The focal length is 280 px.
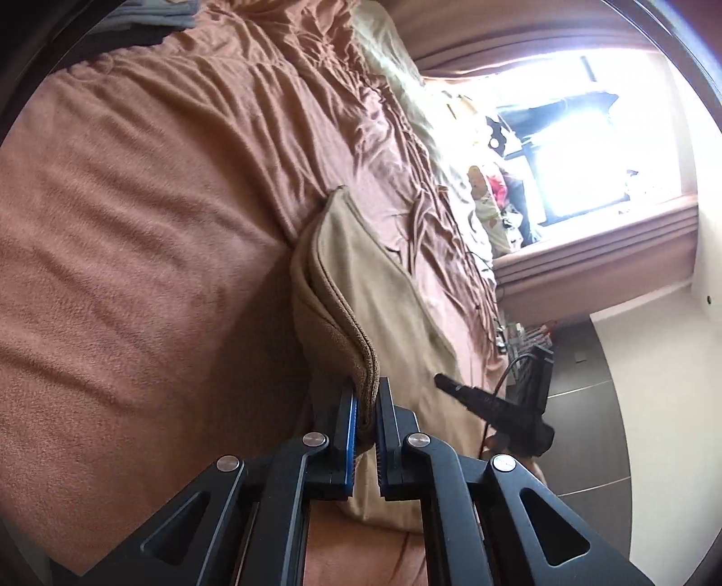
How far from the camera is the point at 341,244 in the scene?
0.269 metres

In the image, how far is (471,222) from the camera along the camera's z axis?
3.897 ft

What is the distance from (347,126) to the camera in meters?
0.419

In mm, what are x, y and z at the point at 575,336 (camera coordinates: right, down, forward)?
(1623, 179, 1655)

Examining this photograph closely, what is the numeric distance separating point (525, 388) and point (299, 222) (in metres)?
0.325

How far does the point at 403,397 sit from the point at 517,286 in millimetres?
1700

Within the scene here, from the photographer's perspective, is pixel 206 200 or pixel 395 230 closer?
pixel 206 200

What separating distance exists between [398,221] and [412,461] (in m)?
0.478

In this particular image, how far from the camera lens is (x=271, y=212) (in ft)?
0.724

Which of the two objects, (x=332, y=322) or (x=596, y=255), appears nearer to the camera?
(x=332, y=322)

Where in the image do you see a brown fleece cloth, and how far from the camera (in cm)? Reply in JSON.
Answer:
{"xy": [388, 298], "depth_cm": 33.7}

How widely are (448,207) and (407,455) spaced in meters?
0.805

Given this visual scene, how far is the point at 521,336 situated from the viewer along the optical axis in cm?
157.2

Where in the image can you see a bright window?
[587, 135]

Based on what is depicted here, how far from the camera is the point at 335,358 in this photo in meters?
0.128

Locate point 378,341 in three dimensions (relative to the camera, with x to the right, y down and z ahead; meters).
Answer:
(0.017, 0.029, 0.286)

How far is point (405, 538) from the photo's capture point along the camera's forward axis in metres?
0.246

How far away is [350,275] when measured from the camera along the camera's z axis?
0.878ft

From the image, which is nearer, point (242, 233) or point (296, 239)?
point (242, 233)
